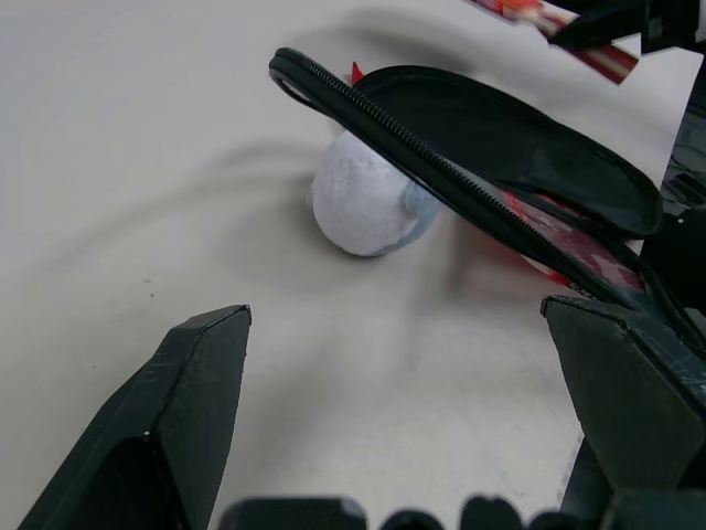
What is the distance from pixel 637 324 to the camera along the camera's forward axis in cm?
7.5

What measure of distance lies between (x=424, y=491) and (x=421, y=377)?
46mm

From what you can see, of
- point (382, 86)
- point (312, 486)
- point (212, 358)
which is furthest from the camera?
point (382, 86)

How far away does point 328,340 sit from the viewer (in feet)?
0.639

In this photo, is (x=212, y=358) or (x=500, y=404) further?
(x=500, y=404)

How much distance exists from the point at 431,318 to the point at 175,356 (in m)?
0.156

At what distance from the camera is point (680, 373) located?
0.063 m

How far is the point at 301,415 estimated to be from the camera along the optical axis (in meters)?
0.171

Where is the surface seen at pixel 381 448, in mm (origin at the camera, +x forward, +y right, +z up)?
(170, 11, -71)

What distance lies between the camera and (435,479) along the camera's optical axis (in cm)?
16.7

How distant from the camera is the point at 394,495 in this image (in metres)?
0.160

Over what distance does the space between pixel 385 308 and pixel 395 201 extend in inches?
2.17

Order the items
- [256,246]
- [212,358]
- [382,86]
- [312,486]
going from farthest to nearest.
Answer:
[382,86] → [256,246] → [312,486] → [212,358]

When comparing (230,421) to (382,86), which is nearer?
(230,421)

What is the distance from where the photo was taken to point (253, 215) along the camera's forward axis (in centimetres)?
22.7

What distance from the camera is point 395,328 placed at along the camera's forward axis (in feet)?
0.673

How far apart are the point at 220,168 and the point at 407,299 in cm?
12.7

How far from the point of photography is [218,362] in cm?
8.2

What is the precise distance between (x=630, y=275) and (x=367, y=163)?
16.7cm

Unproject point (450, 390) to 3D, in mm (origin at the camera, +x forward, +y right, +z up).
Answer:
(190, 42, -54)

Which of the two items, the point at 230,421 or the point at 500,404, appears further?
the point at 500,404

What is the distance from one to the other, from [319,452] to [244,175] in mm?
153

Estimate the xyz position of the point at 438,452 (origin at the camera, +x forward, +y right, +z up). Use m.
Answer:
(0.173, 0.034, -0.074)
